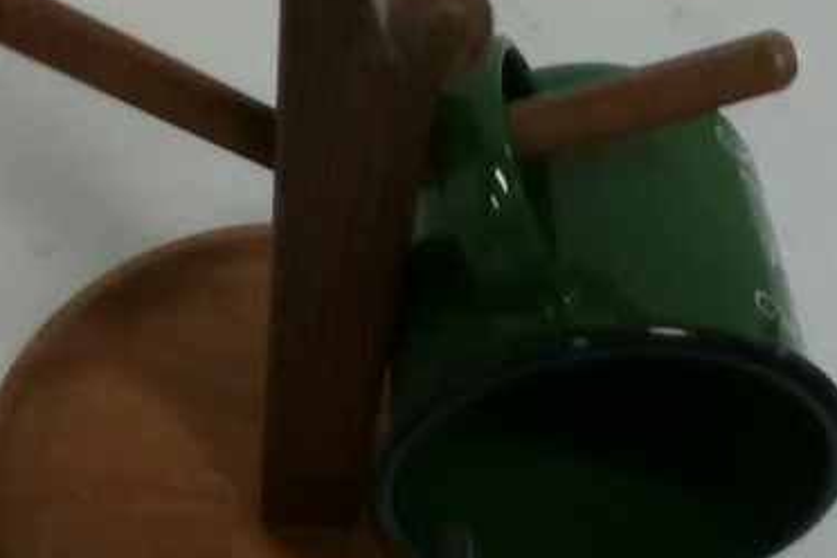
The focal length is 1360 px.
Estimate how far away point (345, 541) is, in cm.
32.1
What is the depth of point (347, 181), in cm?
21.2
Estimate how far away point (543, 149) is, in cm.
21.8
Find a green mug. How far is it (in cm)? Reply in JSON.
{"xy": [615, 408], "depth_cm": 30.0}
